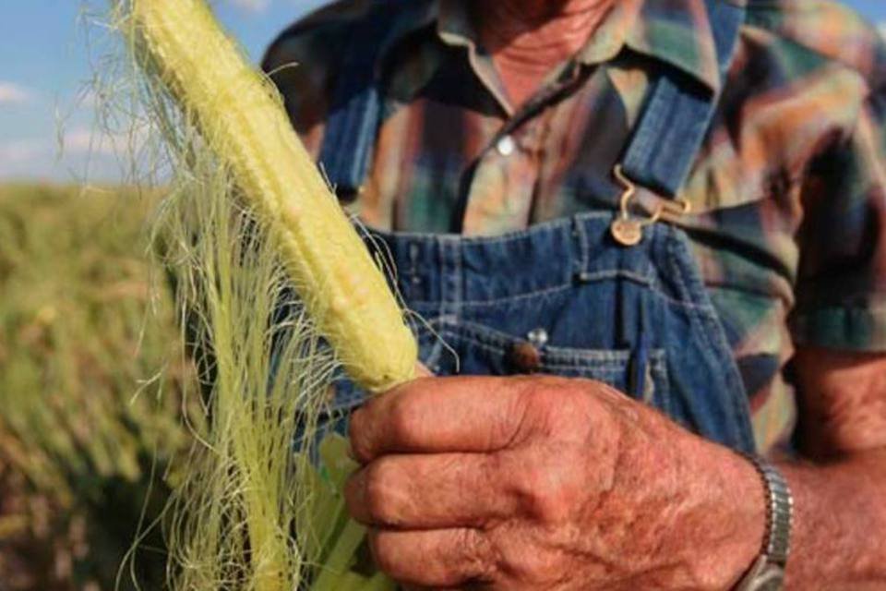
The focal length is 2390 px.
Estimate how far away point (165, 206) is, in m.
1.25
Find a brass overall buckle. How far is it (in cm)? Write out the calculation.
Pixel: (636, 224)
Endpoints: (613, 221), (690, 206)
Span in the image = sqrt((690 - 613)^2 + (221 - 206)^2) = 78 px
True span: about 5.0 cm
Distance from the camera = focal length * true span / span in the image = 2390 * 5.0 / 78 = 153.2 cm
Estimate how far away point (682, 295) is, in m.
1.51
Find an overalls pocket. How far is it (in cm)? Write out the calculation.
Pixel: (544, 359)
Endpoints: (420, 341), (667, 379)
Span in the image = sqrt((667 - 420)^2 + (379 - 341)^2) = 250 px
True span: about 15.7 cm
Distance from the camera = focal length * true span / span in the image = 2390 * 15.7 / 250 = 150.1 cm
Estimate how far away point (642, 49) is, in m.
1.55
